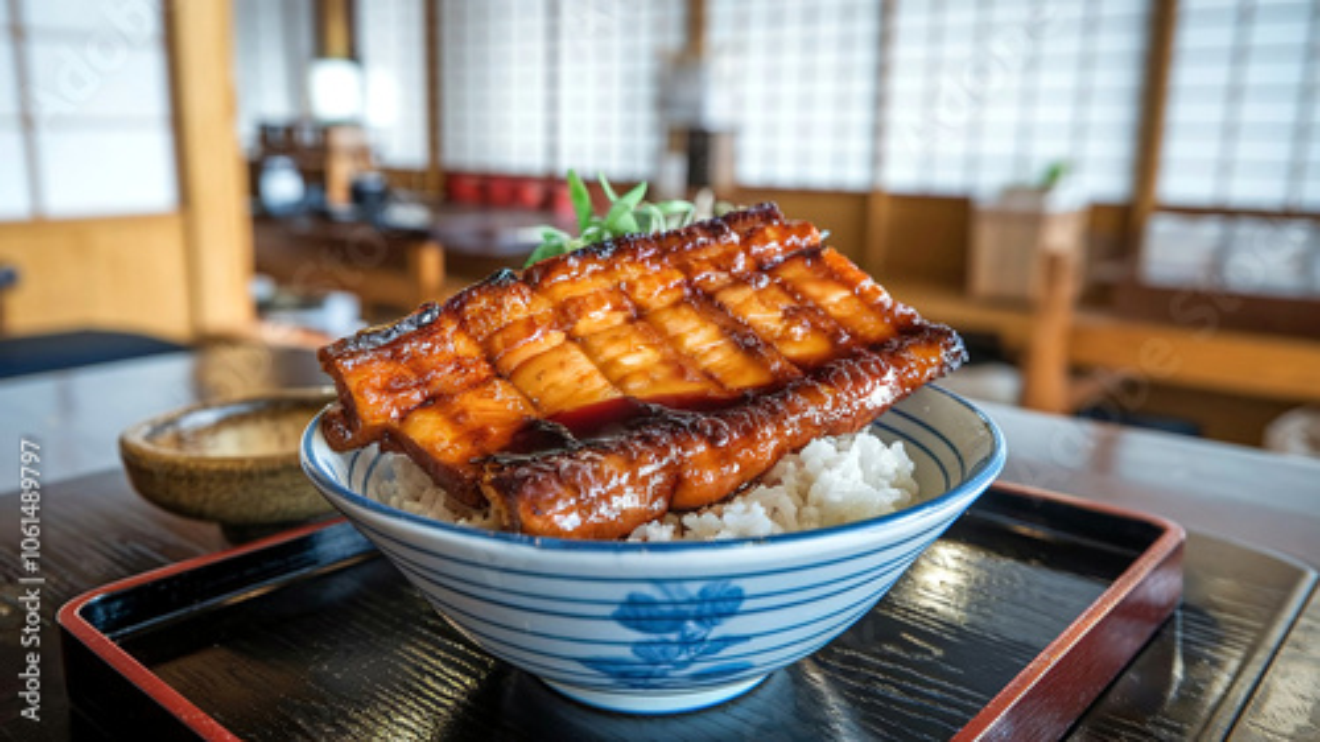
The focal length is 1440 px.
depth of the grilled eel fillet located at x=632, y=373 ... 35.1cm
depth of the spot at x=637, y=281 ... 37.7cm
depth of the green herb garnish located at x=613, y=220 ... 44.0cm
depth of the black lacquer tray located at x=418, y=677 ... 35.0cm
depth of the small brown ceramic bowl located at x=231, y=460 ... 41.1cm
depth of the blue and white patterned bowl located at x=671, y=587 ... 28.8cm
